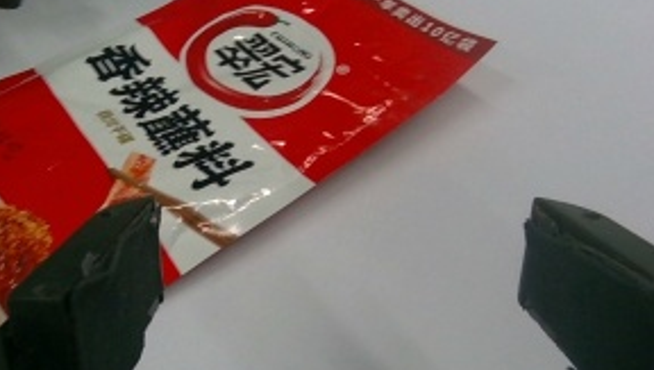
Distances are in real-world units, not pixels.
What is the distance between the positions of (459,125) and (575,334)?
0.499 feet

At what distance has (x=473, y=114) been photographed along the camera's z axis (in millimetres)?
227

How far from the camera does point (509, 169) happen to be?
0.684ft

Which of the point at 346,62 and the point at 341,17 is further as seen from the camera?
the point at 341,17

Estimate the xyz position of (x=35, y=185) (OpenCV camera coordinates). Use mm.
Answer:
(-109, 0, 179)

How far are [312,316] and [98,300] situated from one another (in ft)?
0.359

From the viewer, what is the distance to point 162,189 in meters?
0.181

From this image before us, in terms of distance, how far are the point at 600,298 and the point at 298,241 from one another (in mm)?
123

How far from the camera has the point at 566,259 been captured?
0.270ft

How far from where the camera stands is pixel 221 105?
21.8 cm

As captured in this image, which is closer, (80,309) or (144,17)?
(80,309)

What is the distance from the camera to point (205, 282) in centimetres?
17.6

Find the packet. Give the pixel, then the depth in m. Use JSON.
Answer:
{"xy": [182, 121], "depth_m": 0.213}

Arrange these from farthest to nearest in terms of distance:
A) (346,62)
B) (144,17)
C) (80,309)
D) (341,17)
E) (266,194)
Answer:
(144,17) > (341,17) > (346,62) > (266,194) > (80,309)

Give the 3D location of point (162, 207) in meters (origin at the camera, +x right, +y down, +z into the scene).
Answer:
(-0.060, 0.008, 0.176)

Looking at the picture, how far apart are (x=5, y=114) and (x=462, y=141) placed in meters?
0.198

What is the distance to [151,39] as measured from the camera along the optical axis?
251 mm

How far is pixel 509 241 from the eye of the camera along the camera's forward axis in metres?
0.188
